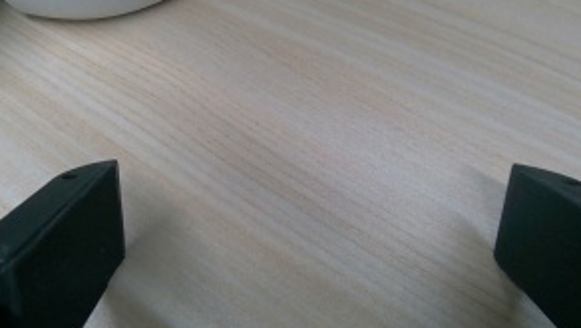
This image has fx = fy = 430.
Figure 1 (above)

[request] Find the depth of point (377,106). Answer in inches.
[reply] The depth is 4.7 inches.
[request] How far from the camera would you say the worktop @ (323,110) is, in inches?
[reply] Looks like 4.7 inches.
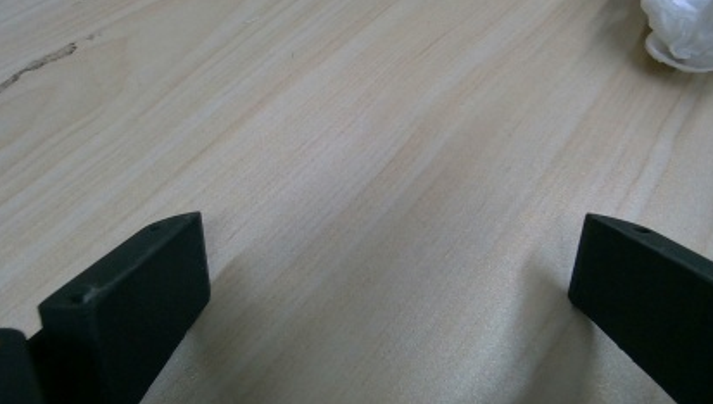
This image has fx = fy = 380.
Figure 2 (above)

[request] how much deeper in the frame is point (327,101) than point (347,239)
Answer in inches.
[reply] Roughly 0.9 inches.
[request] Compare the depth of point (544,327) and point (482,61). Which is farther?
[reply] Farther: point (482,61)
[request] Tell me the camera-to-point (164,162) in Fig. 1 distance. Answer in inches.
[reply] Around 4.3 inches.
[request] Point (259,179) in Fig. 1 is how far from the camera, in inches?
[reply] Somewhere near 4.3 inches.
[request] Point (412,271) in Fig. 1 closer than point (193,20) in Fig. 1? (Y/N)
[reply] Y
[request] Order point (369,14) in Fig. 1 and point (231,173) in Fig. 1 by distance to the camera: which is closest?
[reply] Point (231,173) in Fig. 1 is closest.
